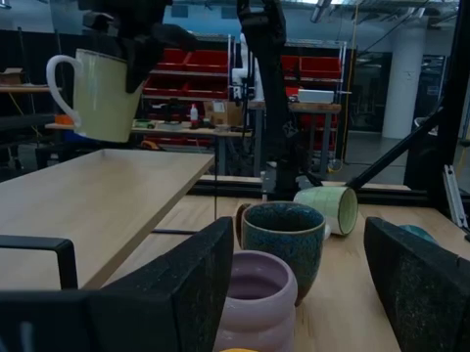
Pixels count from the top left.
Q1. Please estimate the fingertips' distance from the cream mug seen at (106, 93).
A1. ~446mm

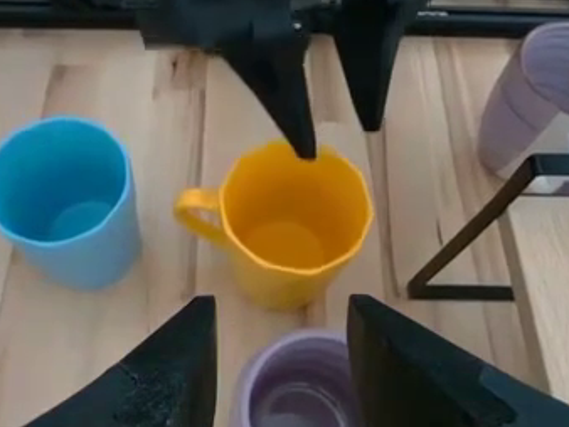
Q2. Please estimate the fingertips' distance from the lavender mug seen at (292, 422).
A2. ~264mm

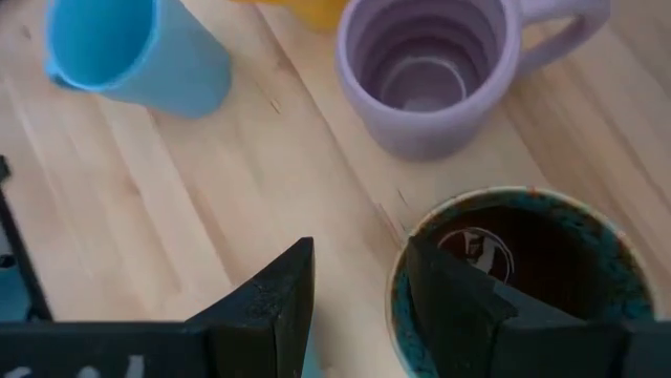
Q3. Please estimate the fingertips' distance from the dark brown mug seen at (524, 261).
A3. ~156mm

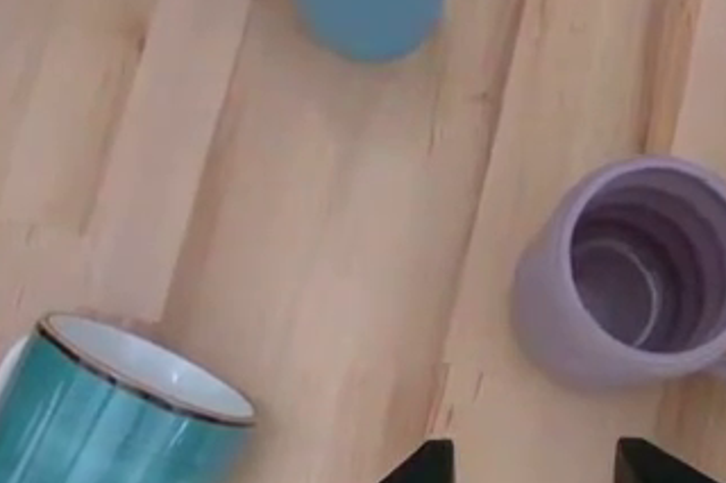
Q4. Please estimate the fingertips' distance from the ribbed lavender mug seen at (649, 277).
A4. ~272mm

